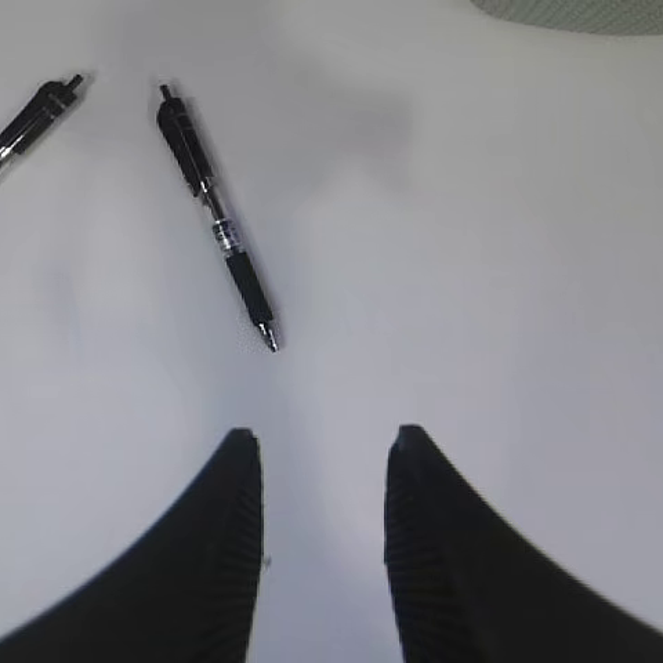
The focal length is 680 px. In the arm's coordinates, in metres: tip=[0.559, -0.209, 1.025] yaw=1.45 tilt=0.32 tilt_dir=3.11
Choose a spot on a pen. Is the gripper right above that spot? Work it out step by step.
Pen: pixel (176, 123)
Where the gripper would land: (325, 307)
Offset right in the picture ≈ -0.075 m
Offset up in the picture ≈ 0.094 m
Picture right, in the arm's axes = (cos(yaw), sin(yaw)) = (cos(1.45), sin(1.45)) = (0.121, 0.993)
Picture up, in the arm's axes = (-sin(yaw), cos(yaw)) = (-0.993, 0.121)
Move = offset right × picture right + offset up × picture up = -0.075 × (0.121, 0.993) + 0.094 × (-0.993, 0.121) = (-0.102, -0.063) m
New position = tip + move = (0.559, -0.209) + (-0.102, -0.063) = (0.457, -0.272) m
Distance to move = √((-0.102)² + (-0.063)²) = 0.120 m
Lined up (within 0.02 m)? 0.120 ≥ 0.02, so no
